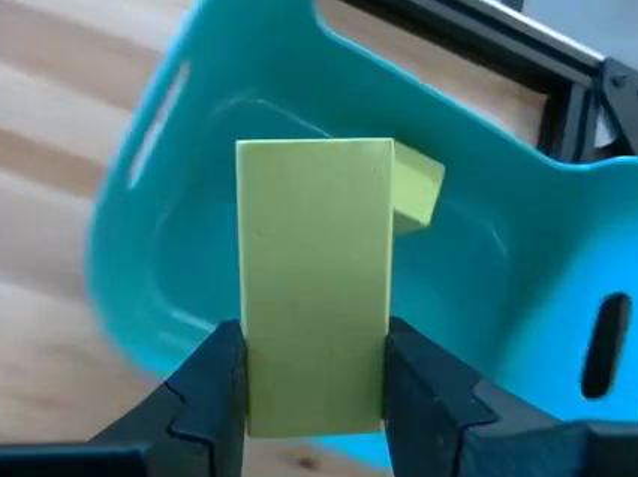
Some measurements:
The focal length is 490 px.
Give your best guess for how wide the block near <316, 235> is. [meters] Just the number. 0.028
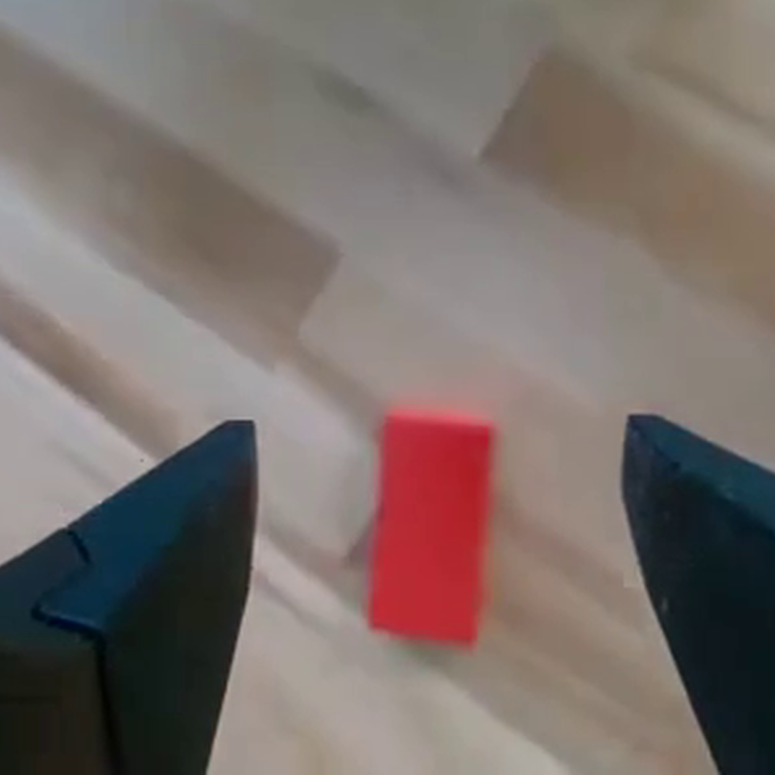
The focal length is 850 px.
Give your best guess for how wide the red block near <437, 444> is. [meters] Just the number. 0.030
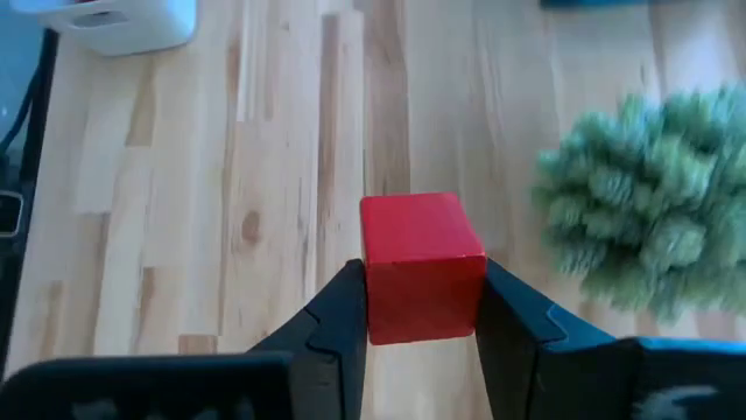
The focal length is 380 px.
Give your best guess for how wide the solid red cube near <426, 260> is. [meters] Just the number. 0.029
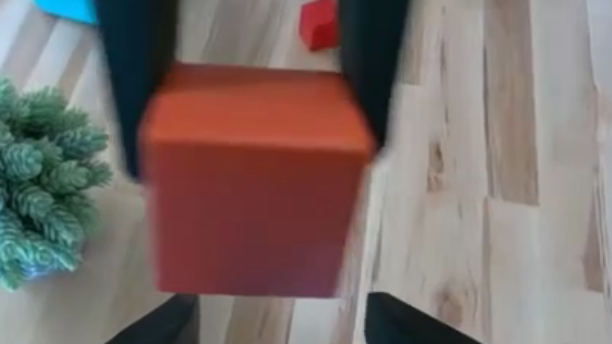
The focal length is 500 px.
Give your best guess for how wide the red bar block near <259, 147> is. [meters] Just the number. 0.030
